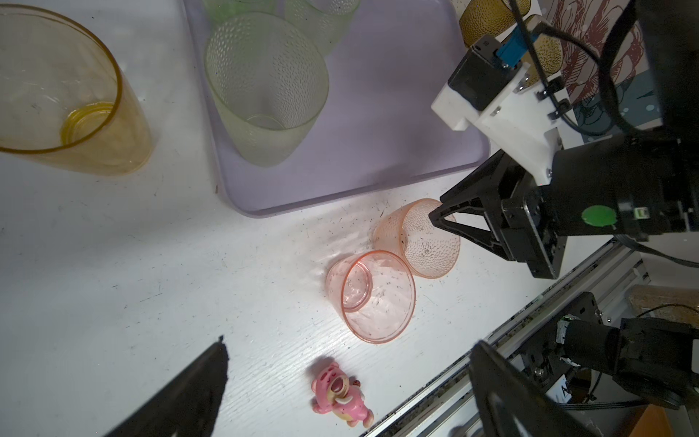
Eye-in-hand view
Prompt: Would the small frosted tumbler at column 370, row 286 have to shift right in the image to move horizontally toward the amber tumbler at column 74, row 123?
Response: No

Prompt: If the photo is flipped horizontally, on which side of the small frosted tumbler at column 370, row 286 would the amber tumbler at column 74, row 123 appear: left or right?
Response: Right

